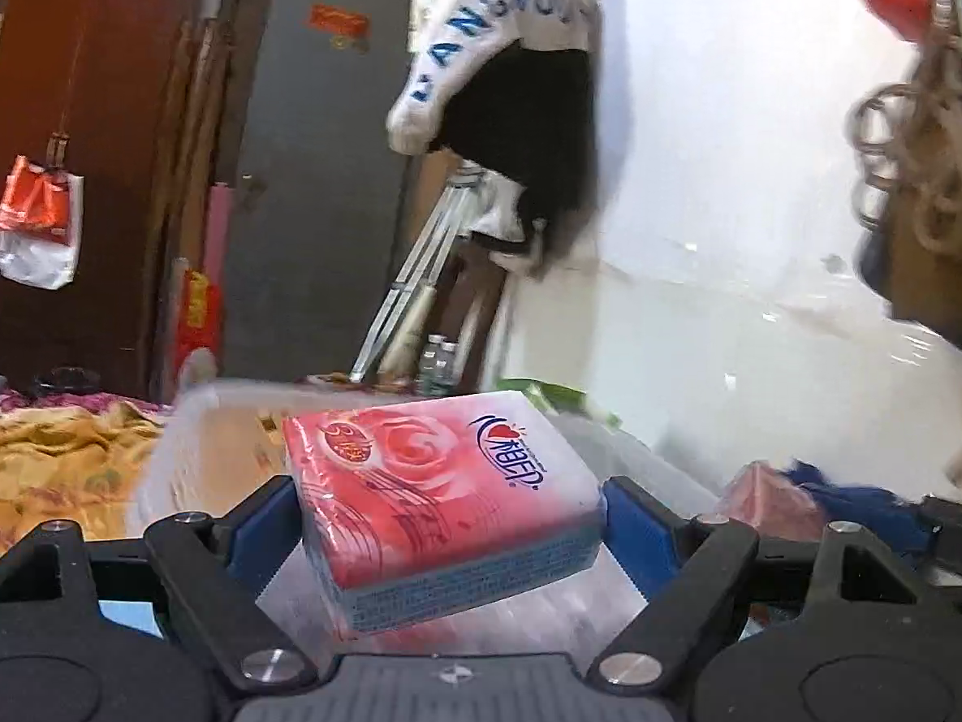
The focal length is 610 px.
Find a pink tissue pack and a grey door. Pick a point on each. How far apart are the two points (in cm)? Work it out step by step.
Pink tissue pack: at (442, 504), depth ≈ 13.0 cm
Grey door: at (320, 163), depth ≈ 248.6 cm
Gap in the image plane ≈ 100.1 cm
Depth gap = 248.6 − 13.0 = 235.6 cm
Straight-line distance = √(gap in the image plane² + depth gap²) = √(100.1² + 235.6²) = 256.0 cm
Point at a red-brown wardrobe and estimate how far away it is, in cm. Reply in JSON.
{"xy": [69, 98], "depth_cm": 176.5}
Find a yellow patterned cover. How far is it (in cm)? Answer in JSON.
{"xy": [36, 472], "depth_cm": 82.3}
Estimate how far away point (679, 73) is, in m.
1.049
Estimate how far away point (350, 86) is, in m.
2.441
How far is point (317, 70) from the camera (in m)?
2.366
